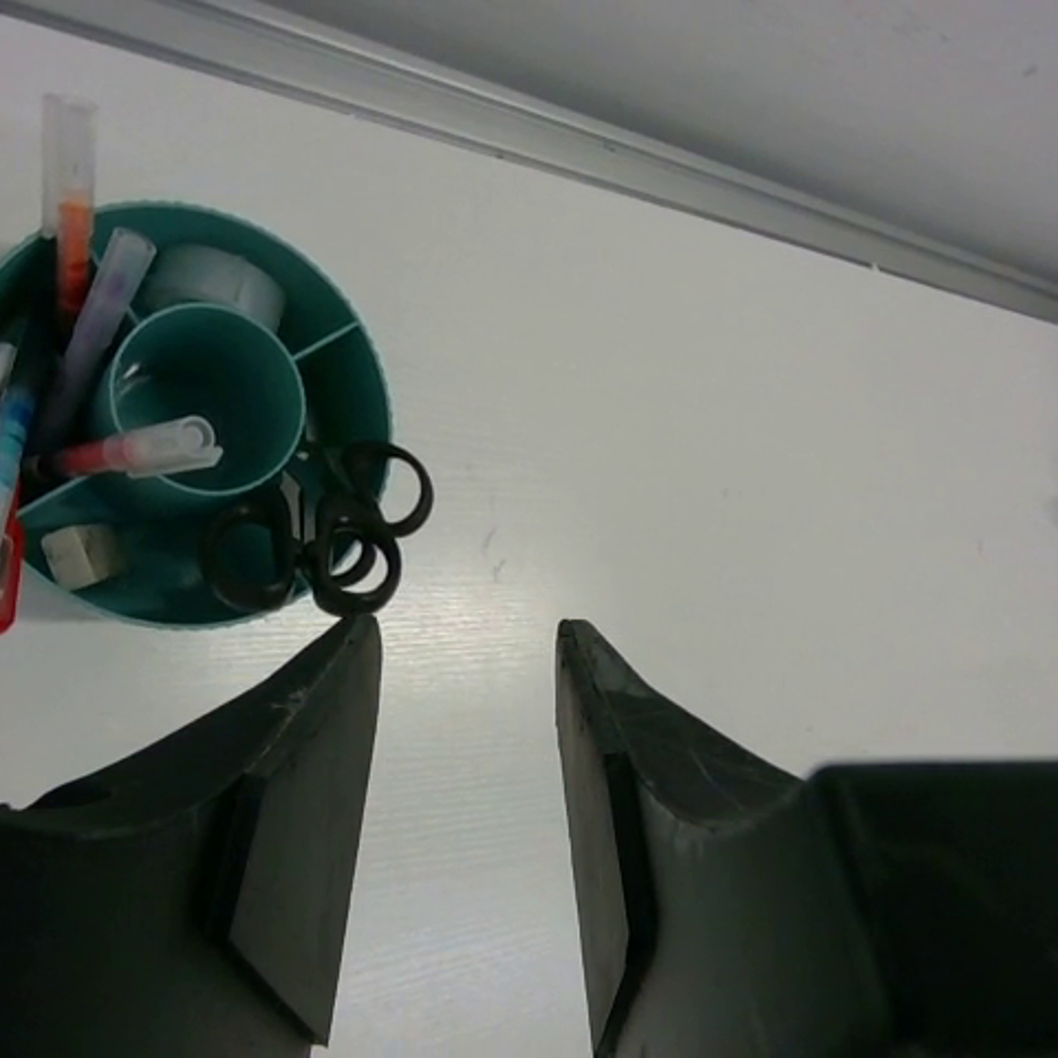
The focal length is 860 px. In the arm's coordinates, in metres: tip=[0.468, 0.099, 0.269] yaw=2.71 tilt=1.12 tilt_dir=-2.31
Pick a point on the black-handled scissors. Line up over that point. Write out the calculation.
Black-handled scissors: pixel (342, 483)
Going straight down, the gripper lands at: (169, 655)
Offset right in the image ≈ 0.040 m
Offset up in the image ≈ 0.062 m
Image right, in the arm's axes = (cos(yaw), sin(yaw)) = (cos(2.71), sin(2.71)) = (-0.908, 0.418)
Image up, in the arm's axes = (-sin(yaw), cos(yaw)) = (-0.418, -0.908)
Move = offset right × image right + offset up × image up = 0.040 × (-0.908, 0.418) + 0.062 × (-0.418, -0.908) = (-0.062, -0.040) m
Target = tip + move = (0.468, 0.099) + (-0.062, -0.040) = (0.406, 0.059) m
Distance to move = √((-0.062)² + (-0.040)²) = 0.074 m
Lined up before moving (within 0.02 m)? 0.074 ≥ 0.02, so no
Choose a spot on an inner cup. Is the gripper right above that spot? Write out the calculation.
Inner cup: pixel (206, 362)
Going straight down, the gripper lands at: (169, 655)
Offset right in the image ≈ -0.008 m, ignoring height (the point only appears right of the landing spot because of the viewpoint)
Offset up in the image ≈ 0.105 m
Image right, in the arm's axes = (cos(yaw), sin(yaw)) = (cos(2.71), sin(2.71)) = (-0.908, 0.418)
Image up, in the arm's axes = (-sin(yaw), cos(yaw)) = (-0.418, -0.908)
Move = offset right × image right + offset up × image up = -0.008 × (-0.908, 0.418) + 0.105 × (-0.418, -0.908) = (-0.037, -0.099) m
Target = tip + move = (0.468, 0.099) + (-0.037, -0.099) = (0.431, 0.000) m
Distance to move = √((-0.037)² + (-0.099)²) = 0.106 m
Lined up (within 0.02 m)? 0.106 ≥ 0.02, so no
